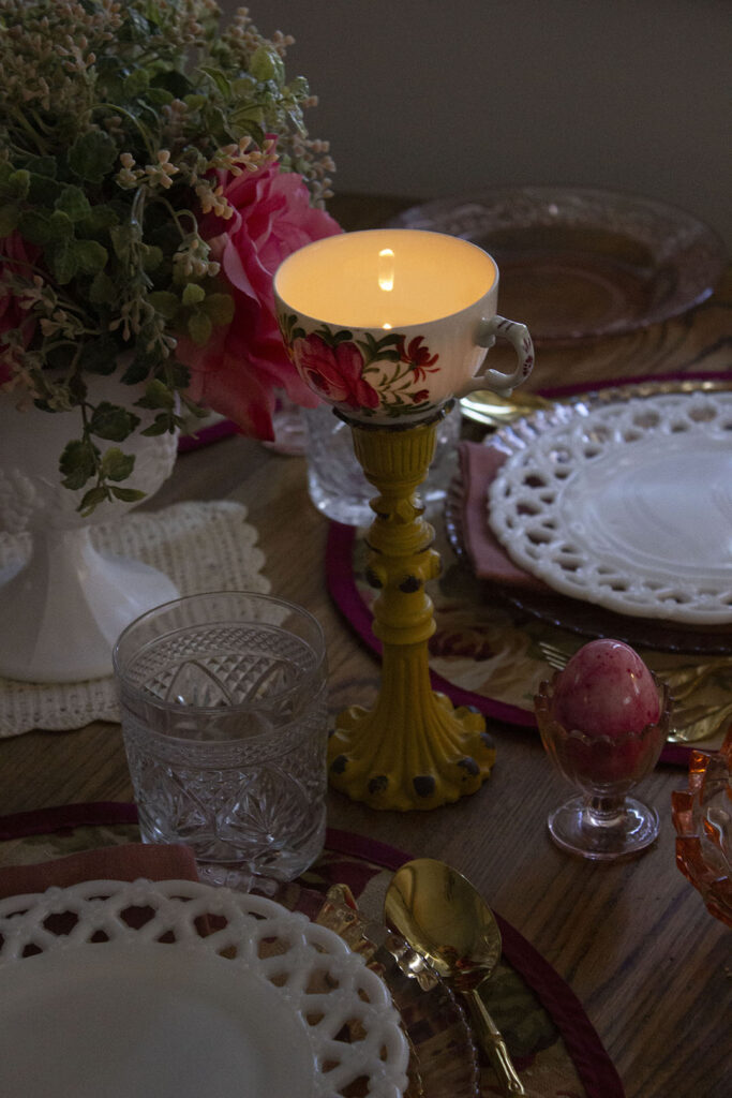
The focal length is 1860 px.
Find the distance between the glass egg cup located at [602, 782] and the camera. Answer in centimetres. Answer: 75.1
What distance separates the glass egg cup located at [602, 782] from the pink cloth napkin located at [477, 519] in centimetres? Answer: 20.7
What distance is the spot at [46, 787] from the camera at in centimetres? Answer: 81.6
what is distance of the pink cloth napkin located at [477, 519] to the camera
Answer in centimetres. Answer: 92.3
From this vantage point, how far off is the spot at [243, 786] in centimetres? Answer: 74.0
In this picture, how far from the camera is the spot at [183, 564] in centimetres? Answer: 95.9
Estimate depth: the spot at [208, 466]. Answer in centimetres. Answer: 105.5
